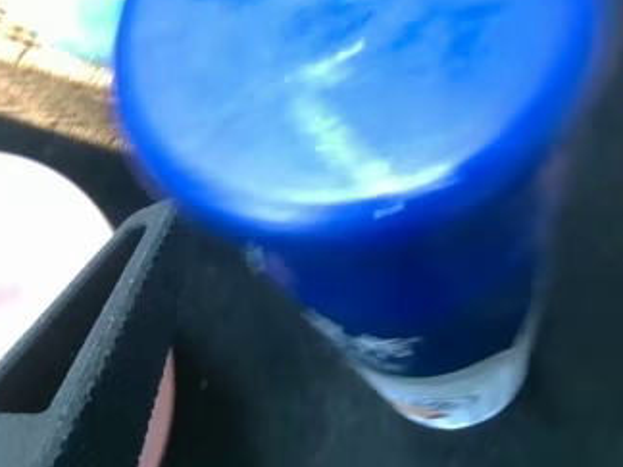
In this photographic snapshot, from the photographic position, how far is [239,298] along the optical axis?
23.7cm

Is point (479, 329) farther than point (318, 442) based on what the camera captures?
No

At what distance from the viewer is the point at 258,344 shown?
0.229 metres

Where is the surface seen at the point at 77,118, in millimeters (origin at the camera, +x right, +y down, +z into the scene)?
(-95, -47, 268)

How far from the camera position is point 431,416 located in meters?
0.163

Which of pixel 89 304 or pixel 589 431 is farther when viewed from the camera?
pixel 589 431

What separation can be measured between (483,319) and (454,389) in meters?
0.041

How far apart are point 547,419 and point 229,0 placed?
17.5 cm

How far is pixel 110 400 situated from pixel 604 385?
0.161 metres

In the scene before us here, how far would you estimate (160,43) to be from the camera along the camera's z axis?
0.063 meters

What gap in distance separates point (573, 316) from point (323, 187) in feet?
0.579

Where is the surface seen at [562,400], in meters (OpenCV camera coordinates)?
(0.081, 0.054, 0.193)

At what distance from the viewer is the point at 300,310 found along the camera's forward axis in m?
0.229

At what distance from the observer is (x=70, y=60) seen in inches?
8.37

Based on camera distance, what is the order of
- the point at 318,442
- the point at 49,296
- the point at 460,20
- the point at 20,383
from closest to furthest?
the point at 460,20, the point at 20,383, the point at 318,442, the point at 49,296

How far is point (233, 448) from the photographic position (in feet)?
0.711

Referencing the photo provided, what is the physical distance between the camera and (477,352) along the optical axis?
0.100 meters

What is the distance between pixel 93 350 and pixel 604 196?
18.5cm

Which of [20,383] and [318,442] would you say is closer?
[20,383]

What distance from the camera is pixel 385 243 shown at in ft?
0.172

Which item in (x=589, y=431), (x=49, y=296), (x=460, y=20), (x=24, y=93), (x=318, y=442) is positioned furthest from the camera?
(x=24, y=93)

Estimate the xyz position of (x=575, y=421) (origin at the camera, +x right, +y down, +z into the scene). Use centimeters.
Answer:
(8.4, 6.0, 18.9)

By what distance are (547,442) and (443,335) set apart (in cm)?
13.0
